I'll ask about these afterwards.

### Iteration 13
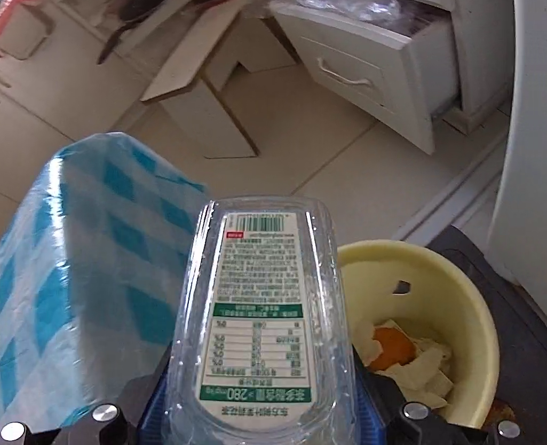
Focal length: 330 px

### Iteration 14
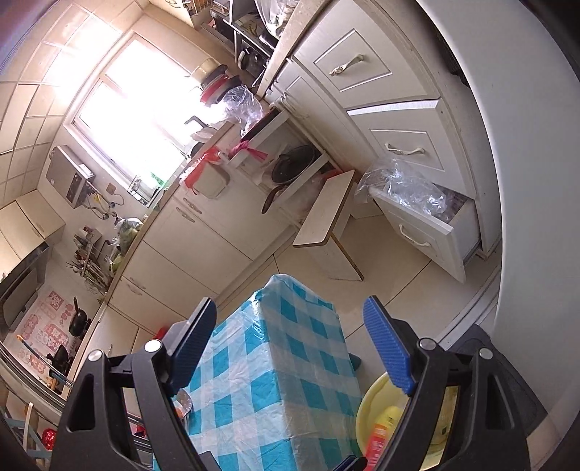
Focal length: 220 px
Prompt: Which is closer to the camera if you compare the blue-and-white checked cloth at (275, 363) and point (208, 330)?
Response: Point (208, 330) is closest.

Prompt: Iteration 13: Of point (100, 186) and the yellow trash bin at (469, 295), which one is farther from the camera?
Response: Point (100, 186).

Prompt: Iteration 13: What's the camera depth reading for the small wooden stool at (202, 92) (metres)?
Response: About 0.632 metres.

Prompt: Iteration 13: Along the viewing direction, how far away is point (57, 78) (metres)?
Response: The depth is 0.897 metres.

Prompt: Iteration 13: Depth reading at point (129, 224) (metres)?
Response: 0.341 metres, roughly.

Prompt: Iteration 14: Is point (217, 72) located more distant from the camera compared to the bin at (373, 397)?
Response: yes

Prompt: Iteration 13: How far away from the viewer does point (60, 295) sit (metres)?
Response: That's 0.183 metres.

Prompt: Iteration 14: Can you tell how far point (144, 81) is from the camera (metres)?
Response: It's 1.164 metres away.

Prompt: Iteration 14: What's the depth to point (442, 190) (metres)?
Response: Roughly 0.423 metres from the viewpoint.

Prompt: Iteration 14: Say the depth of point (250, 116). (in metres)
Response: The camera is 0.852 metres from point (250, 116).

